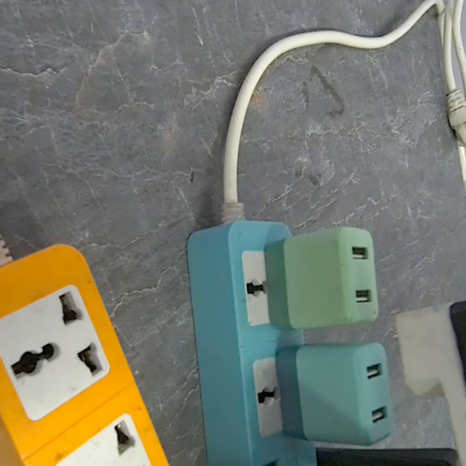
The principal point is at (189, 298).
Can you work out the 3D position of the plug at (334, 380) relative to the camera? Please use x forward, y right, z down and give the numbers in centimeters. (21.7, 5.9, 3.5)
